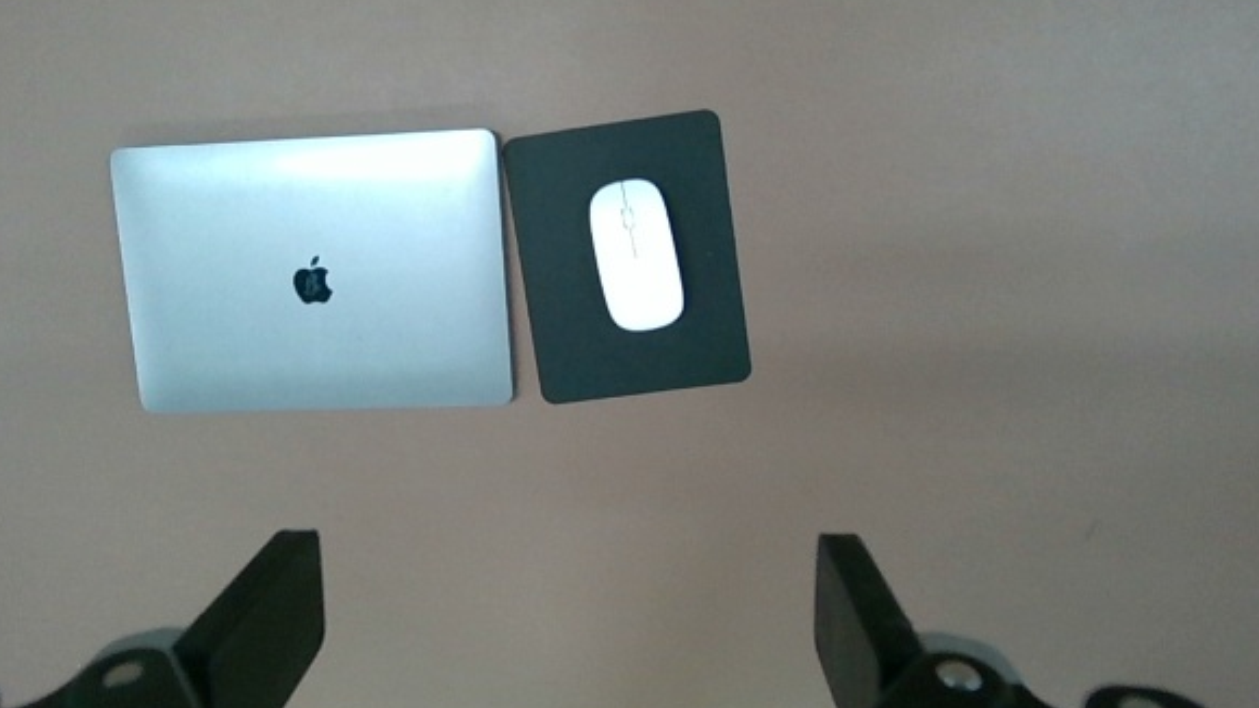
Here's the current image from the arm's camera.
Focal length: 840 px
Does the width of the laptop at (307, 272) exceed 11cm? yes
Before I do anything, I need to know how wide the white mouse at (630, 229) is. 0.058m
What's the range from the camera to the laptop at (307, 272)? 0.649m
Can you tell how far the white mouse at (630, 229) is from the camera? 0.621m
